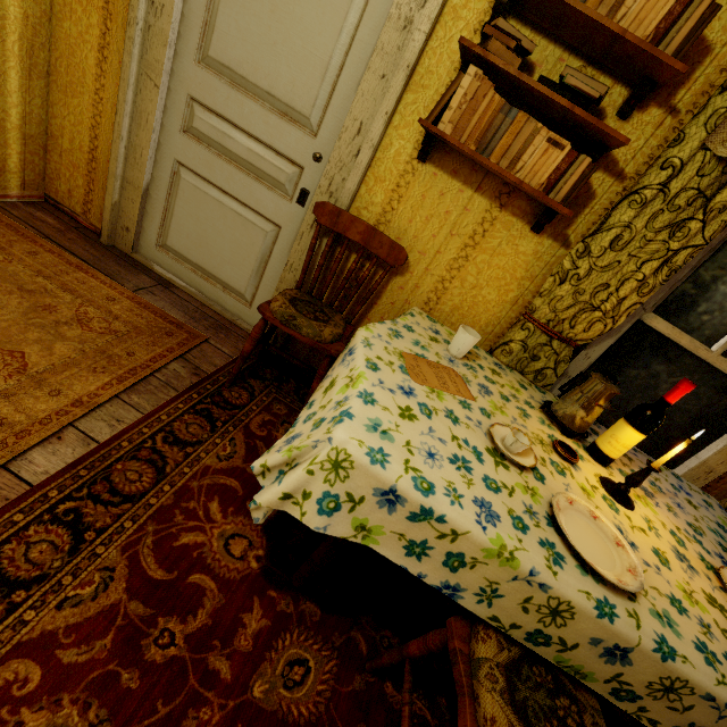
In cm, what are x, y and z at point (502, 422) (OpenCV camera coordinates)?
(55, 23, 145)

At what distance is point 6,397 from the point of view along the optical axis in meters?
1.46

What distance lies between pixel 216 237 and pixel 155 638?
2179 mm

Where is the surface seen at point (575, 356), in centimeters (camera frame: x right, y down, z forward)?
(118, -4, 203)

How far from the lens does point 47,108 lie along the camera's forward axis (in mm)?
2361

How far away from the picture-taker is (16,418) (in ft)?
4.66

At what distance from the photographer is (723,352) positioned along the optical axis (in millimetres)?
1894

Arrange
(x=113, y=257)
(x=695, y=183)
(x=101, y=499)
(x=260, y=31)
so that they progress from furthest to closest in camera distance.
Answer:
1. (x=113, y=257)
2. (x=260, y=31)
3. (x=695, y=183)
4. (x=101, y=499)

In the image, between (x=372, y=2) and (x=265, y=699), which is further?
(x=372, y=2)

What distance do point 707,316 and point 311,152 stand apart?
7.43ft

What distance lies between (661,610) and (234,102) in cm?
289

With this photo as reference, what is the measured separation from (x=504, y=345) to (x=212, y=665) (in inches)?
72.6

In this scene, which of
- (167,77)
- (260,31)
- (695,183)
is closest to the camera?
(695,183)

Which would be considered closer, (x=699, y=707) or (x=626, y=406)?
(x=699, y=707)

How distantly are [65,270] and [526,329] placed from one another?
8.85 ft

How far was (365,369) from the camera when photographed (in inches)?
49.1

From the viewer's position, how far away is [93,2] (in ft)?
6.66

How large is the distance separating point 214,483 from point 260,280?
4.63ft

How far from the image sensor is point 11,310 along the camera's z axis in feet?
5.87

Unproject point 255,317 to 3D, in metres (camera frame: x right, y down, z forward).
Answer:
(-0.78, -0.33, 2.61)

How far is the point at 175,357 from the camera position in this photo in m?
2.07

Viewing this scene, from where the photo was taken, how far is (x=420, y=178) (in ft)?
6.29

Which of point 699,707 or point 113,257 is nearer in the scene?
point 699,707
